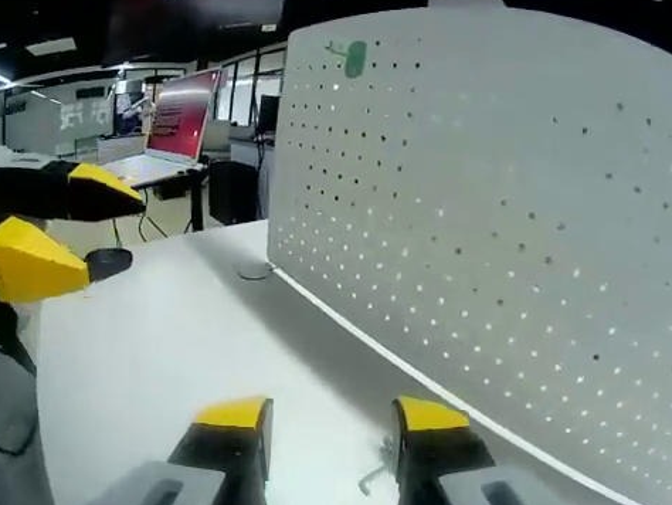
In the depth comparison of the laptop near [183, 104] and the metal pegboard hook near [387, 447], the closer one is the metal pegboard hook.
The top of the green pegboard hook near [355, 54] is 0.329m above the work surface.
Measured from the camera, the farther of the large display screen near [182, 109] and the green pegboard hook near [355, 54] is the large display screen.
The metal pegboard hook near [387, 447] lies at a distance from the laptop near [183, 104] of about 0.826m.
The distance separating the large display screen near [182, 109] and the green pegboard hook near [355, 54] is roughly 0.583m.
